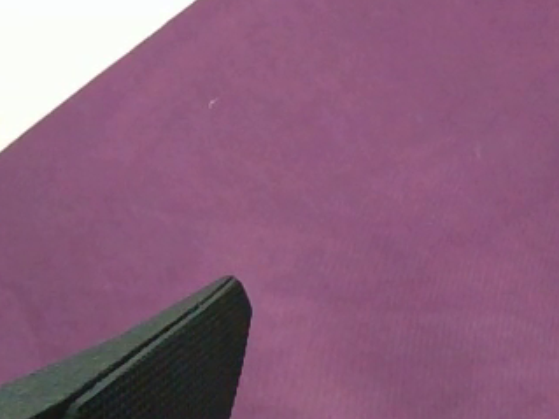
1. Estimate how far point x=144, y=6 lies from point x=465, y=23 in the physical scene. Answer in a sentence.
Point x=144, y=6 lies at a distance from point x=465, y=23 of about 18.2 cm.
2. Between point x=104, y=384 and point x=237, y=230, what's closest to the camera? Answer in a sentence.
Point x=104, y=384 and point x=237, y=230 differ in depth, and the closer of them is point x=104, y=384.
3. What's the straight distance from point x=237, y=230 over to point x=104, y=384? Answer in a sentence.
A string stretched from point x=237, y=230 to point x=104, y=384 would measure 28.0 cm.
